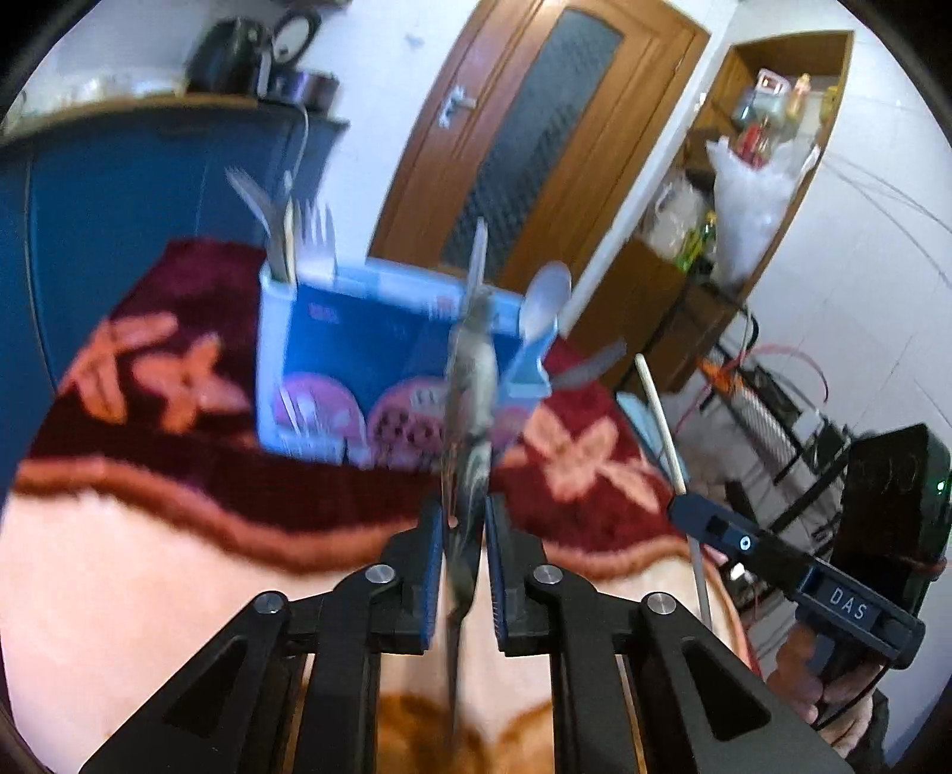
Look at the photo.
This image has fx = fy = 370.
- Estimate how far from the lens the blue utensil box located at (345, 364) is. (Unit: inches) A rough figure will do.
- ~7 inches.
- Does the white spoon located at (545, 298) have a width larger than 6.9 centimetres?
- No.
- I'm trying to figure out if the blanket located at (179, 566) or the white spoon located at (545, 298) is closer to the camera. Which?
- The blanket.
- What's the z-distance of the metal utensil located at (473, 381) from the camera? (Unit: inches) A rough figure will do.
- ~4 inches.
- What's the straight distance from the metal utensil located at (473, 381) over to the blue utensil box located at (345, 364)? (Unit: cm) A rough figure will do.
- ~9 centimetres.
